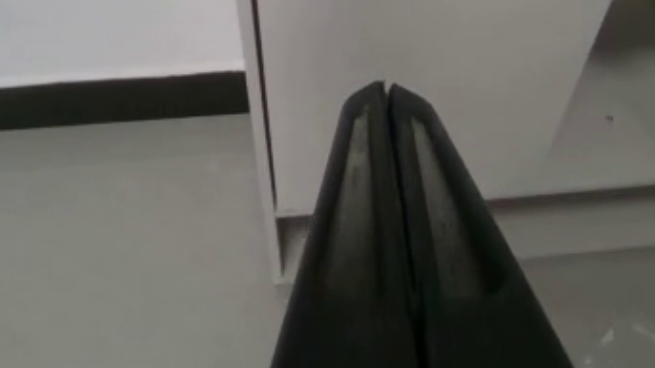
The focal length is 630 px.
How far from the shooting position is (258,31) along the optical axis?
44.3 centimetres

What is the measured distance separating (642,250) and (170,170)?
0.623 metres

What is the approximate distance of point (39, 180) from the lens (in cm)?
82.0

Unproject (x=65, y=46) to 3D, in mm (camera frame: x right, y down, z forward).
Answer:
(-332, -175, 778)

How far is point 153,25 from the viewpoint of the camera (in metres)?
0.769

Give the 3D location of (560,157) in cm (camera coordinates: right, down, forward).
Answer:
(26.0, -3.0, 68.9)

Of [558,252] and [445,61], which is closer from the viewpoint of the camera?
[445,61]

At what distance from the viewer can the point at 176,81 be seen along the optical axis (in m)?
0.826

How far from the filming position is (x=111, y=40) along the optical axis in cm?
77.8

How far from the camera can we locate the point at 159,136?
2.814 feet

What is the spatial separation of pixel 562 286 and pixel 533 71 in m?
0.357

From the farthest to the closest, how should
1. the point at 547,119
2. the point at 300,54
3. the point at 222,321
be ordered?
the point at 222,321
the point at 547,119
the point at 300,54

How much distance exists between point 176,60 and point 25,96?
20.5 cm

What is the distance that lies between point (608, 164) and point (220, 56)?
495 millimetres

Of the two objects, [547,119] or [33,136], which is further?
[33,136]

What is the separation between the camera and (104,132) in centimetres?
85.8

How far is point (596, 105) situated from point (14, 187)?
0.740 metres

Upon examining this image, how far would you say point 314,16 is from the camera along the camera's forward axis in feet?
1.443

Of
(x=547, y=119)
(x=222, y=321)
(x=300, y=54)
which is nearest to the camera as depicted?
(x=300, y=54)

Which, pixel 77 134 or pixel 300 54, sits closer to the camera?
pixel 300 54

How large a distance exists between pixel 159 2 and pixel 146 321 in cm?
37.9

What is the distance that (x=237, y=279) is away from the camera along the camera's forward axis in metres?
0.758

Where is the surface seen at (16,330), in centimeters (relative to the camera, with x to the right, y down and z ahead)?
(-35.3, 16.6, 71.9)
